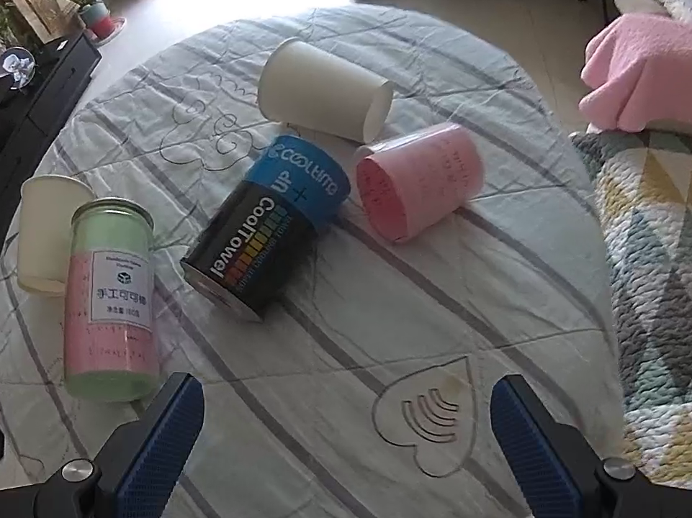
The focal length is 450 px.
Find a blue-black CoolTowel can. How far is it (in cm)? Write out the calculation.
Pixel: (267, 226)
Opposite edges: (226, 196), (308, 254)
Apparent size = sqrt((308 - 226)^2 + (254 - 196)^2) = 100 px
Actual size ≈ 6.2 cm
Distance = focal length * actual size / apparent size = 450 * 6.2 / 100 = 27.9 cm
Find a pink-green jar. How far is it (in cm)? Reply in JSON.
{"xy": [110, 298], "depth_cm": 25.3}
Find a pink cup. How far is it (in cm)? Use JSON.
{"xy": [418, 180], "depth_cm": 25.5}
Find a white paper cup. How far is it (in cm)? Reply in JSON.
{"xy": [45, 234], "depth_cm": 29.9}
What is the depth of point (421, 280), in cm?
28.3
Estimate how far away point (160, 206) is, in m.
0.351
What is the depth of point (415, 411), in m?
0.248
